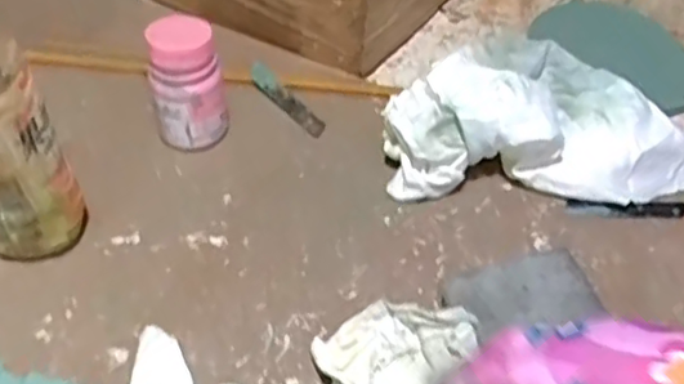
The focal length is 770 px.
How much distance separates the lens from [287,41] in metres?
0.74

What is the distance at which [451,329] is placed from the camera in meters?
0.48

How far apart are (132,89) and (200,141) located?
110mm

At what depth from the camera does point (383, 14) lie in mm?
708

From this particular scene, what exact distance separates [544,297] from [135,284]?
28.8cm

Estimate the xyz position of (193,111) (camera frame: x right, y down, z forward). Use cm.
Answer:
(-11.8, -6.4, 62.1)

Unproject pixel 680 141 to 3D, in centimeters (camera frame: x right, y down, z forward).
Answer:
(27.7, -4.2, 63.0)

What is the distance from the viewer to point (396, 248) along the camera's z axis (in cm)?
58.9

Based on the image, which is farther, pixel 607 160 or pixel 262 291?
pixel 607 160

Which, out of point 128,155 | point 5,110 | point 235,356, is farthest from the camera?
point 128,155

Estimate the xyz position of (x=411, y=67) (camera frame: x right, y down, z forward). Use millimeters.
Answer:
(68, -122, 761)

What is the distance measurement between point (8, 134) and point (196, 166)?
0.597 ft

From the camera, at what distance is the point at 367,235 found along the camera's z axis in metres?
0.60

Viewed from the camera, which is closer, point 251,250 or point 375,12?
point 251,250

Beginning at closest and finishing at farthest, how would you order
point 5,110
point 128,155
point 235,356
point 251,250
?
1. point 5,110
2. point 235,356
3. point 251,250
4. point 128,155

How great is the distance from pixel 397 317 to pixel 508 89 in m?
0.20

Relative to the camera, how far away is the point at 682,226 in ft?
1.96

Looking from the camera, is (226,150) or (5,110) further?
(226,150)

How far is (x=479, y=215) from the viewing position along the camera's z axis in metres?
0.61

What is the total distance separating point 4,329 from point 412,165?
31.9 cm

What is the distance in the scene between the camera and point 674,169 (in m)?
0.63

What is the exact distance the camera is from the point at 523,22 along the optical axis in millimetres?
828

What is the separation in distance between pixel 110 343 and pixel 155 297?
1.77 inches
